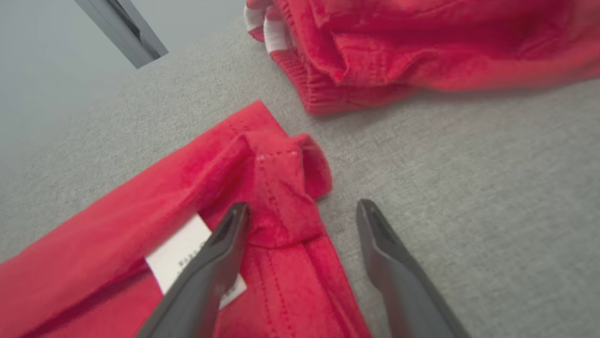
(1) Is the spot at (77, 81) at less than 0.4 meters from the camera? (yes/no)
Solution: no
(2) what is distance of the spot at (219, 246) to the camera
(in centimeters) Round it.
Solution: 8
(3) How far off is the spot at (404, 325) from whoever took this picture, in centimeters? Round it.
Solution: 6
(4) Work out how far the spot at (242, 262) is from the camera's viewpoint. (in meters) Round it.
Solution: 0.09
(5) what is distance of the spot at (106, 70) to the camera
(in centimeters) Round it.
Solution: 47
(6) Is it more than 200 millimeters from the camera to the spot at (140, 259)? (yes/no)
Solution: no
